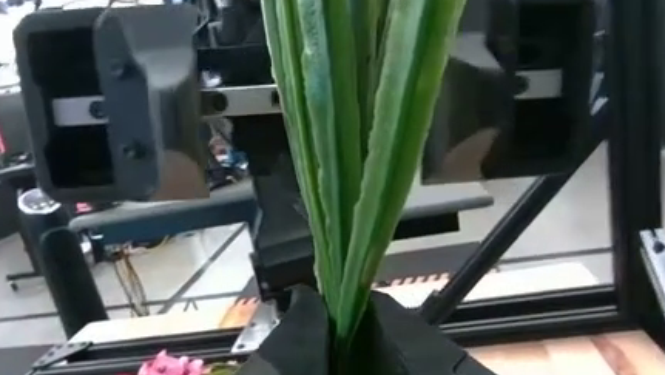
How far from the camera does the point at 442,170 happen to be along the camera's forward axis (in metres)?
0.151

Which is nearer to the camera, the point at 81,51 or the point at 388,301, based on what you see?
the point at 388,301

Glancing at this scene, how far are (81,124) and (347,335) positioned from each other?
4.78 inches

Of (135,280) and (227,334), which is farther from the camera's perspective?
(135,280)

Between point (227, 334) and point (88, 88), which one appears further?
point (227, 334)

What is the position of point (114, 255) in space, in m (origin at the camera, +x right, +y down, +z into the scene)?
(-0.469, 0.146, 1.041)

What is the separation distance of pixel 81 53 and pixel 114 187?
44mm

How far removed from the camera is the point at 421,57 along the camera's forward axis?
7.9cm

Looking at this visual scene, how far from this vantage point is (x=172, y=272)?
365.3 centimetres

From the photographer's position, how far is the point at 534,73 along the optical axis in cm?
17.4

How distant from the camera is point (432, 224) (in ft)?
2.887

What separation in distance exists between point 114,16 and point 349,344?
11.6 cm

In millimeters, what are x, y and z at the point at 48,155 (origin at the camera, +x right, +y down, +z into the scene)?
(-95, -11, 163)

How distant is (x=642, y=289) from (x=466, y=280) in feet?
0.551

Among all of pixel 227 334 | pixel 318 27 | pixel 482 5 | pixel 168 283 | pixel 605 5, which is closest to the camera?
pixel 318 27

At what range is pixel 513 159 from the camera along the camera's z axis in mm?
170

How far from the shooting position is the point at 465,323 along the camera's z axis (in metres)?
0.564

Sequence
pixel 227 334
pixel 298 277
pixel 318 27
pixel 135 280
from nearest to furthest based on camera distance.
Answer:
pixel 318 27
pixel 298 277
pixel 227 334
pixel 135 280

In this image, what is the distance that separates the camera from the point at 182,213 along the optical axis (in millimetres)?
926

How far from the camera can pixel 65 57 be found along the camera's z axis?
0.515ft

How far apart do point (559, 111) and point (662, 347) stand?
434mm

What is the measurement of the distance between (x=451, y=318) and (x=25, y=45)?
52.4cm

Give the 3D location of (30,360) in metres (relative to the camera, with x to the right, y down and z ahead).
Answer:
(-1.738, 0.990, 2.683)
